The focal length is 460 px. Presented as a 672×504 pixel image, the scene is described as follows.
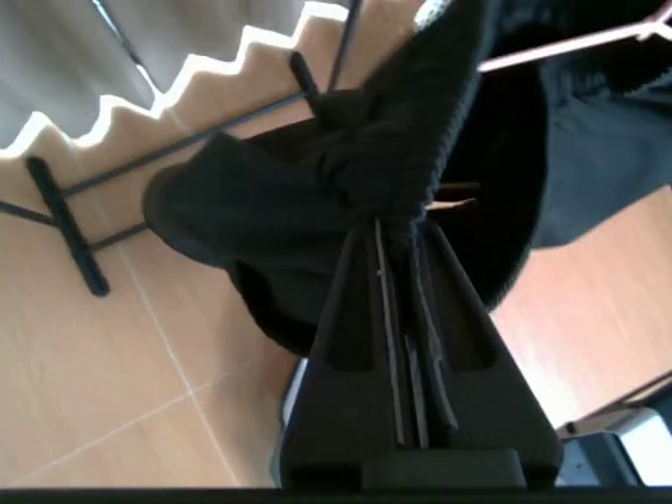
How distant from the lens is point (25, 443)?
3.868 feet

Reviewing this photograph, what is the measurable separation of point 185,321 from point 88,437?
373 millimetres

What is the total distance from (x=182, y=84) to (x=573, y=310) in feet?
4.233

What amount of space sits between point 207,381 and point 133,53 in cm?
82.5

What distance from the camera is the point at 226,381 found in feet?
4.106

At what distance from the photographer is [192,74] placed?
1229 mm

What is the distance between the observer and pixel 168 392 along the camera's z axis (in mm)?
1233

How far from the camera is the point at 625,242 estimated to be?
4.493 ft

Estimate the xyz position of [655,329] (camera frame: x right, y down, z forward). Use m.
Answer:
(0.976, 0.237, 1.333)

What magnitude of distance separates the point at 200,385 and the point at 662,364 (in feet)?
4.455

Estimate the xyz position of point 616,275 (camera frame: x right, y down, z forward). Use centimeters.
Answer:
(86.1, 7.1, 135.1)

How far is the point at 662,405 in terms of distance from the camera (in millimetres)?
447

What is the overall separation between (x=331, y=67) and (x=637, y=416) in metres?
1.163

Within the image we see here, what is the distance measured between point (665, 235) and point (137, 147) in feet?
5.267

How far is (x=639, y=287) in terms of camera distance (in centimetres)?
135.1

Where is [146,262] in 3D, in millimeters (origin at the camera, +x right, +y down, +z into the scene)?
(-514, 29, 1260)

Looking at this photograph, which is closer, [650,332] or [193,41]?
[193,41]

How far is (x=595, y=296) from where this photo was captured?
4.383 feet

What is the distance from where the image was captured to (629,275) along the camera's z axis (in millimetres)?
1354
